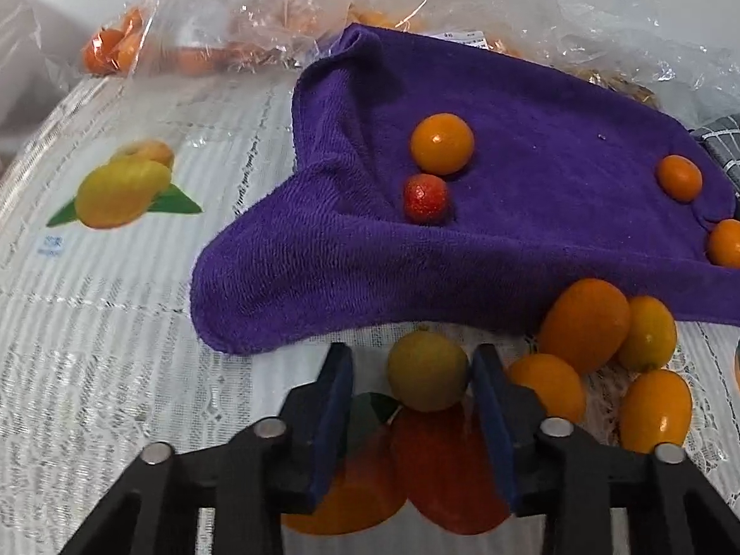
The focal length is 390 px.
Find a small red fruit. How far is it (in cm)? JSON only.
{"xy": [426, 197], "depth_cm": 16.1}
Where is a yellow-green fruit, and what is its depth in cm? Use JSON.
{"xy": [428, 370], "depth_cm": 11.2}
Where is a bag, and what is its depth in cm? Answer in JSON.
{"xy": [291, 25], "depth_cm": 22.3}
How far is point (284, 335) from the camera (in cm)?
12.7
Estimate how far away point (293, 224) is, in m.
0.116
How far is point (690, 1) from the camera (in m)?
0.320
